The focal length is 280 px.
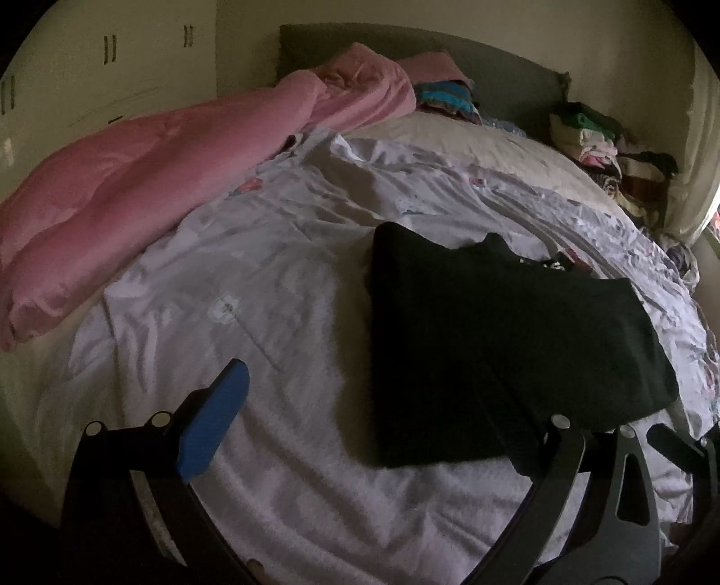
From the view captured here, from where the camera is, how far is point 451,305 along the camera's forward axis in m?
0.238

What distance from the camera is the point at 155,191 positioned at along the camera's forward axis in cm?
28.5

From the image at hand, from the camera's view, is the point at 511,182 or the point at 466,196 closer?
the point at 466,196

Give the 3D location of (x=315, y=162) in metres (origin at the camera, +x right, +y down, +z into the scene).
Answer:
(-0.088, -0.247, 0.507)

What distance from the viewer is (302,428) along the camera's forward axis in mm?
165

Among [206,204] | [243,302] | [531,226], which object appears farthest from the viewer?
[531,226]

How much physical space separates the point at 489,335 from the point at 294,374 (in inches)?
6.45

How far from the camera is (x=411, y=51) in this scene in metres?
1.346

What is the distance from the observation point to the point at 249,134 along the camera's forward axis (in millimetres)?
430

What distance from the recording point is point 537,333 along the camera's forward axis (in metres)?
0.224

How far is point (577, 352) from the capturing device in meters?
0.212

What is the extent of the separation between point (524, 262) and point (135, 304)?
1.471 feet

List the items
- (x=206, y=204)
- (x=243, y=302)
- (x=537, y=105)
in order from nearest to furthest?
1. (x=243, y=302)
2. (x=206, y=204)
3. (x=537, y=105)

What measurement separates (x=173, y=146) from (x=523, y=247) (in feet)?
1.970

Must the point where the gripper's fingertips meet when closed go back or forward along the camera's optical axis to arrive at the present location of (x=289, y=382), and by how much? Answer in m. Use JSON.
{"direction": "forward", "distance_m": 0.062}

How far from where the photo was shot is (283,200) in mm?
400

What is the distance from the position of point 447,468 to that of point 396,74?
1590 mm

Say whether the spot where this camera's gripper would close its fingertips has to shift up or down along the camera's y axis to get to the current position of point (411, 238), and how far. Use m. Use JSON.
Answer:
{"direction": "up", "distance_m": 0.082}

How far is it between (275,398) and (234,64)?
2711 mm

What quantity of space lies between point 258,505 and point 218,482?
2.8cm

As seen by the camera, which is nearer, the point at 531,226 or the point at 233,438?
the point at 233,438

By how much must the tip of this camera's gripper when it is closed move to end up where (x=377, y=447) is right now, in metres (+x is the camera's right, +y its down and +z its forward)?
(0.012, 0.070, 0.028)

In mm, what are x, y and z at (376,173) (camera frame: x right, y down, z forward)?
(27, -181, 419)

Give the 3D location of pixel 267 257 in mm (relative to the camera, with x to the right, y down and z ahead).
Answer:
(-100, -32, 289)

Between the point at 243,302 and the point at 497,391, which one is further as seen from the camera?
the point at 243,302

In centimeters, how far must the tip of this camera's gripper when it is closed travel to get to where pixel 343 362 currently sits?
8.3

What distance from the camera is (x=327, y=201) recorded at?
0.404 m
